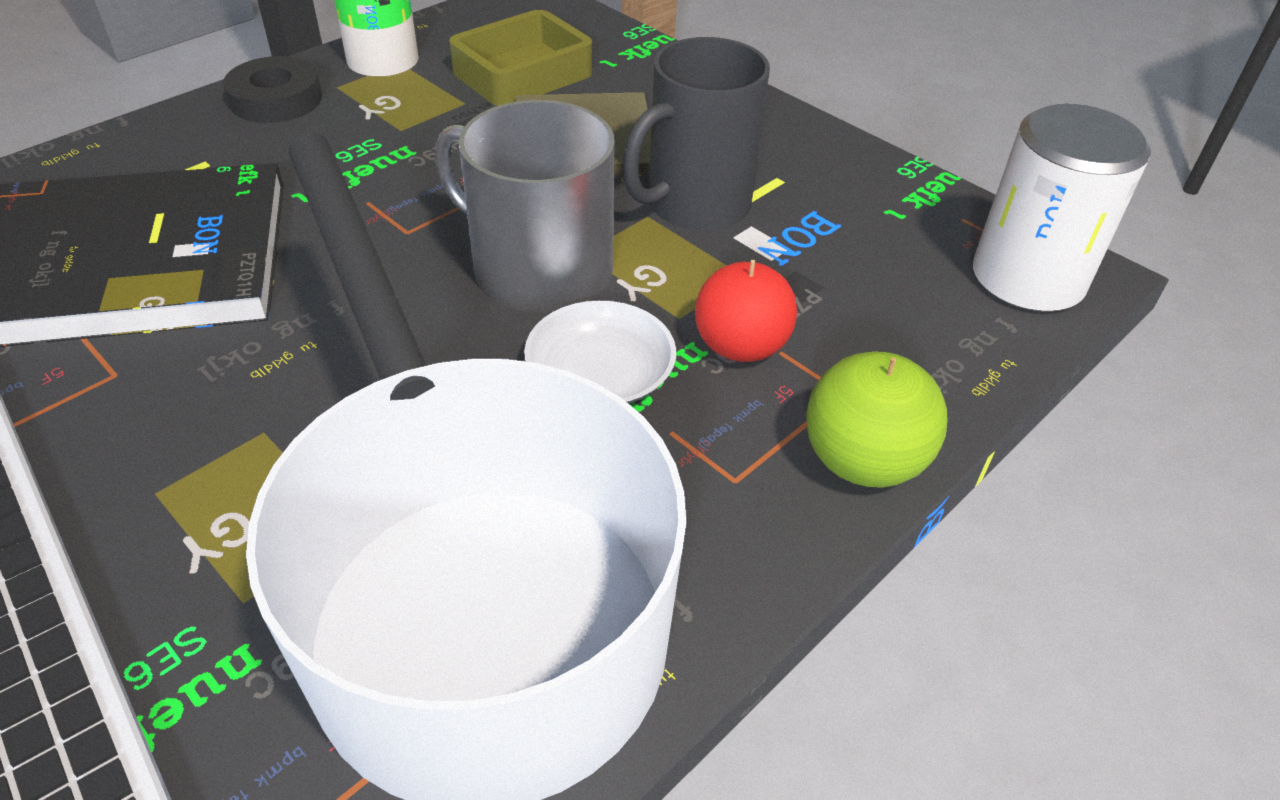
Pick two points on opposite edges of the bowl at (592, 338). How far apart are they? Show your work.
Real span ≈ 8.3 cm
Opposite edges: (543, 318), (670, 370)
Apparent span = √((670 - 543)² + (370 - 318)²) = 137 px
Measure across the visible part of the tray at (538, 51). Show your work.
Real span ≈ 11.3 cm
Opposite edges: (457, 77), (587, 36)
Apparent span = √((587 - 457)² + (77 - 36)²) = 136 px
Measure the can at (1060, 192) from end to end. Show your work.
Real span ≈ 12.5 cm
Opposite edges: (1008, 304), (1099, 109)
Apparent span = √((1099 - 1008)² + (304 - 109)²) = 215 px
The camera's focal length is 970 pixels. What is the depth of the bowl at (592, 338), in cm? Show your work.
Distance = focal length × real span / apparent span = 970 × 8.3 / 137 = 58.8 cm
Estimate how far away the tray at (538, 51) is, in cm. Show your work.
Distance = focal length × real span / apparent span = 970 × 11.3 / 136 = 80.6 cm
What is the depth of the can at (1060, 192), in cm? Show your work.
Distance = focal length × real span / apparent span = 970 × 12.5 / 215 = 56.4 cm
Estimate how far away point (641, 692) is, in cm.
39.7
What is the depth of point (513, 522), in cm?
49.1
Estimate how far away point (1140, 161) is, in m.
0.551
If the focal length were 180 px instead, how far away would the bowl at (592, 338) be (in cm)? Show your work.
Distance = focal length × real span / apparent span = 180 × 8.3 / 137 = 10.9 cm
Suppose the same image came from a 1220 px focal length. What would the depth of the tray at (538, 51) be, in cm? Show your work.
Distance = focal length × real span / apparent span = 1220 × 11.3 / 136 = 101.4 cm
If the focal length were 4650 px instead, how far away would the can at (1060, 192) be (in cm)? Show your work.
Distance = focal length × real span / apparent span = 4650 × 12.5 / 215 = 270.3 cm
